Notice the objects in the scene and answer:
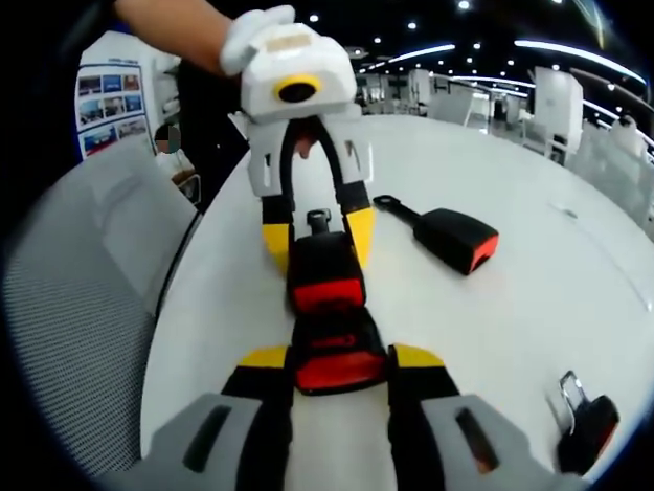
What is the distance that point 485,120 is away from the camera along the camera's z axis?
372.3 centimetres

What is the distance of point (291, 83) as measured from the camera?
9.6cm

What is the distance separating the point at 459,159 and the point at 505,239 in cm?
32.0

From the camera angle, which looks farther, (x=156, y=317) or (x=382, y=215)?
(x=382, y=215)

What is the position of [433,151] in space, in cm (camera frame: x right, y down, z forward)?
(26.7, -24.0, 47.6)

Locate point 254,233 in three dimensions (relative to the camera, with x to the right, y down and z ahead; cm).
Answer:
(-8.4, -1.4, 24.8)

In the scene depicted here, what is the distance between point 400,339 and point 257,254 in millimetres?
155

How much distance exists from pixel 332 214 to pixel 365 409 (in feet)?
0.687

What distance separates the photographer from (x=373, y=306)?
0.150 metres

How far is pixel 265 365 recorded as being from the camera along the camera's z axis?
82mm

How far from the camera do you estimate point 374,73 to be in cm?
465.6

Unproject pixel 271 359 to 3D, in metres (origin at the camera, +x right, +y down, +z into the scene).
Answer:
(-0.026, 0.052, 0.089)

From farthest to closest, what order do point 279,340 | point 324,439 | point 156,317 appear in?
point 156,317
point 279,340
point 324,439

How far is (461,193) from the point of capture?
27.8 cm

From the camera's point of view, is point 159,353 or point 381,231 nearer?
point 159,353

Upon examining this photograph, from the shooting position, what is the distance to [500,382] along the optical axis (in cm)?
8.3

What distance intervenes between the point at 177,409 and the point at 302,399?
0.299 feet

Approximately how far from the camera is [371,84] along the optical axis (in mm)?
4847

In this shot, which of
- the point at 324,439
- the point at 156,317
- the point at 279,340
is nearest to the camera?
the point at 324,439

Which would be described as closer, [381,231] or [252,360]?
[252,360]

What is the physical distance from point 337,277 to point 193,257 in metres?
0.191

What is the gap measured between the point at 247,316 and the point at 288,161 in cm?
12.5

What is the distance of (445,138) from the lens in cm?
62.8
